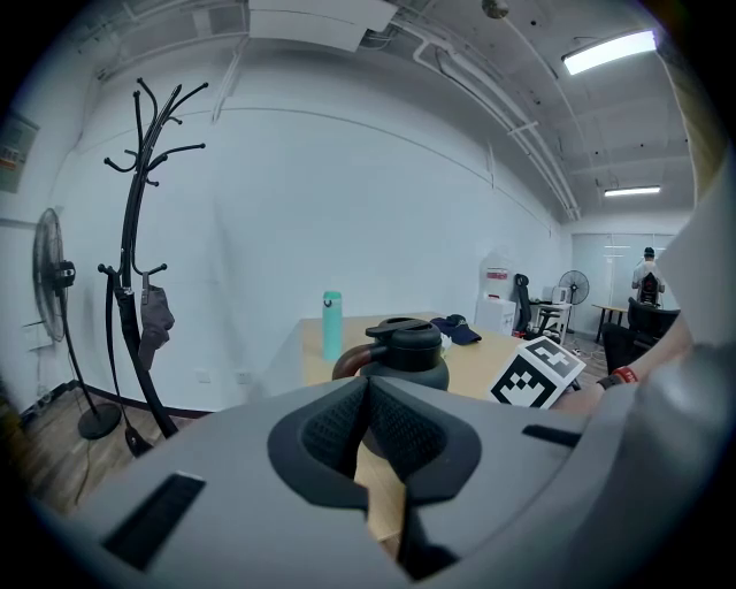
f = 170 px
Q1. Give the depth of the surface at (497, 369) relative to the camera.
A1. The surface at (497, 369) sits about 478 millimetres away.

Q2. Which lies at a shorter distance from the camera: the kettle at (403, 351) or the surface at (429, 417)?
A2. It looks like the surface at (429, 417) is nearer.

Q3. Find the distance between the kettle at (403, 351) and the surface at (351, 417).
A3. approx 136 millimetres

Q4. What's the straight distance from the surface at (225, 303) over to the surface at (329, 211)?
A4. 858 millimetres

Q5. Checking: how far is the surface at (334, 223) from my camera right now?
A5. Looks like 1073 millimetres.

